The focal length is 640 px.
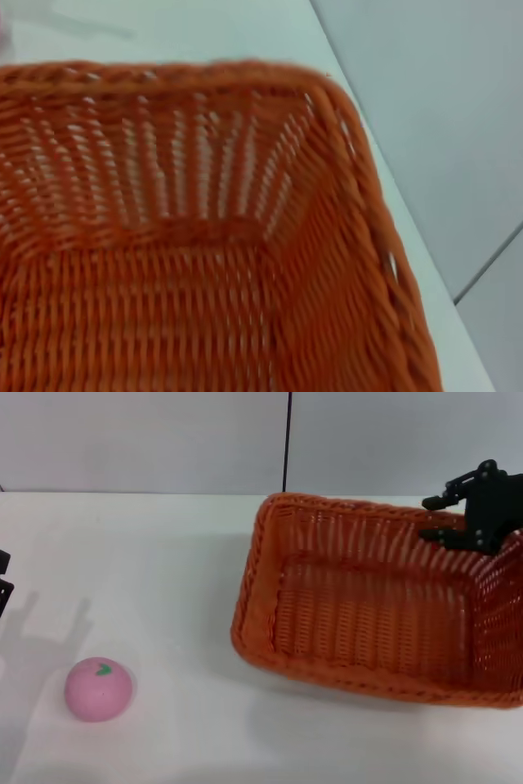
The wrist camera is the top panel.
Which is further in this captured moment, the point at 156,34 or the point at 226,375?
the point at 156,34

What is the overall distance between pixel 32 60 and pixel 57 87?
19.5 cm

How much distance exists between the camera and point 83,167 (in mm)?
317

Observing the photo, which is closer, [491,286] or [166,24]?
[491,286]

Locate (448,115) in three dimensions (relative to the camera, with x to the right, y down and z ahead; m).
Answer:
(0.118, -0.051, 0.405)

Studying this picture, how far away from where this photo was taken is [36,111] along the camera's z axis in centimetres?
28.5

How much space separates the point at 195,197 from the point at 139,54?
181 millimetres

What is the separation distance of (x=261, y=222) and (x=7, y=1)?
27.4cm

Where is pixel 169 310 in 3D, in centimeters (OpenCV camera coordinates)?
(-4.9, 6.1, 34.5)

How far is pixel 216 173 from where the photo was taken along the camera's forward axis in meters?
0.340

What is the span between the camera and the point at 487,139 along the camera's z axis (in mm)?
371

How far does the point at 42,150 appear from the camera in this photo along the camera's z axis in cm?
30.4

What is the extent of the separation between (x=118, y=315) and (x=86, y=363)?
0.032 metres

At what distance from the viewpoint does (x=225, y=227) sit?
37.8 cm

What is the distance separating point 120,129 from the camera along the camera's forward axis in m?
0.301

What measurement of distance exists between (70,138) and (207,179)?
0.245 feet

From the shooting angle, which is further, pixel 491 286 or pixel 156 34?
pixel 156 34

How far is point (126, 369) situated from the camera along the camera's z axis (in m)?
0.315

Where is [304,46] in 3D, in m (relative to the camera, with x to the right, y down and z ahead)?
(0.037, -0.131, 0.561)

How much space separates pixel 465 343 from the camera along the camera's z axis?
38.1 cm

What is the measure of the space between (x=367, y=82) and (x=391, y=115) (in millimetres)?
50
